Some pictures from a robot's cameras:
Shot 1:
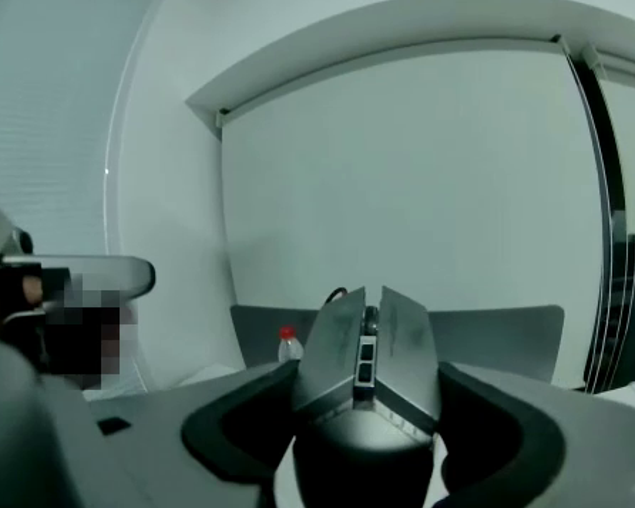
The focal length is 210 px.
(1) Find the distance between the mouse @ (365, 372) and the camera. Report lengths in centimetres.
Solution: Roughly 9.1 centimetres.
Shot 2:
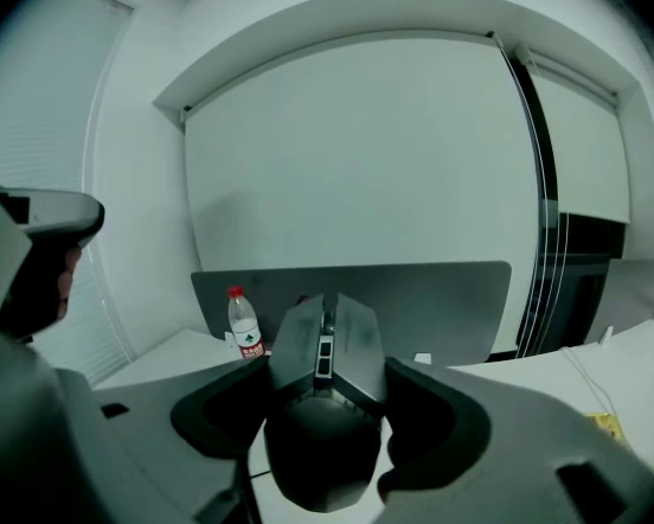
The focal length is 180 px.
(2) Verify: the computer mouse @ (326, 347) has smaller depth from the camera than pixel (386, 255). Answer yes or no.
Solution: yes
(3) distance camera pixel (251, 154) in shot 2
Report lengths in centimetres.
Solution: It's about 50.8 centimetres away.
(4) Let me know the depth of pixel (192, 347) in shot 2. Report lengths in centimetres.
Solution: It's roughly 47.3 centimetres from the lens.
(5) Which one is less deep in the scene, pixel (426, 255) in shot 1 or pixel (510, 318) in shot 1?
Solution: Pretty sure it's pixel (510, 318) in shot 1.
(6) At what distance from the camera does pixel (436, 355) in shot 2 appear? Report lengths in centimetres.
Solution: I'd estimate 31.1 centimetres.
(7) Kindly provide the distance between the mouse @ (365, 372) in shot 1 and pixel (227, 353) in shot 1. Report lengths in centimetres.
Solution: Looks like 88.3 centimetres.
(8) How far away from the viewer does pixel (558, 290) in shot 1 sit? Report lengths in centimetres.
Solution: The camera is 32.4 centimetres from pixel (558, 290) in shot 1.
